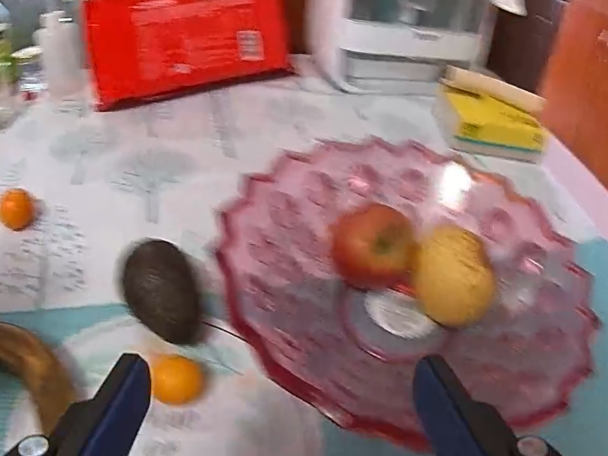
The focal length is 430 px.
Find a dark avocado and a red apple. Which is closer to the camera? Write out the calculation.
Dark avocado: at (159, 290), depth: about 27.3 cm
Red apple: at (375, 244), depth: about 30.2 cm
Depths: 27.3 < 30.2
Answer: dark avocado
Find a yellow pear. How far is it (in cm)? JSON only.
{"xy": [453, 277], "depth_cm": 27.6}
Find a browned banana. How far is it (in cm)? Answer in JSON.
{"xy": [12, 359], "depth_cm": 24.0}
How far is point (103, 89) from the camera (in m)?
0.503
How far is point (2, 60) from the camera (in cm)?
52.7
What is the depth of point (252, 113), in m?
0.536
